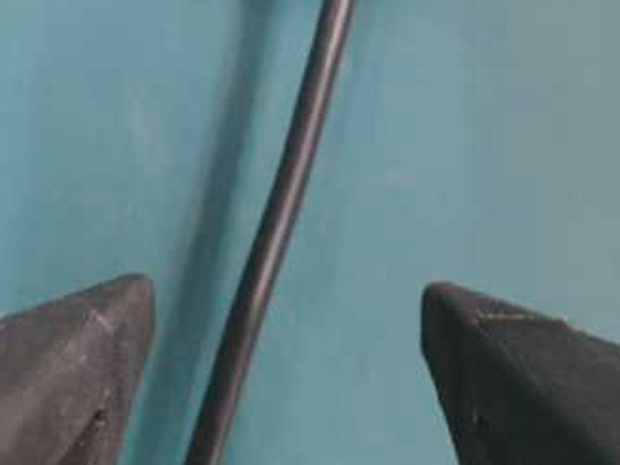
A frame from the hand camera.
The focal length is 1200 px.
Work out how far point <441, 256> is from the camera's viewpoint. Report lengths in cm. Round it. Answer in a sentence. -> The camera's distance to point <441, 256> comes out to 21cm.
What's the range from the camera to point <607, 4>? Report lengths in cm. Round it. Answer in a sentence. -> Along the camera's viewing axis, point <607, 4> is 22cm out.
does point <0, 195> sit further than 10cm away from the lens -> yes
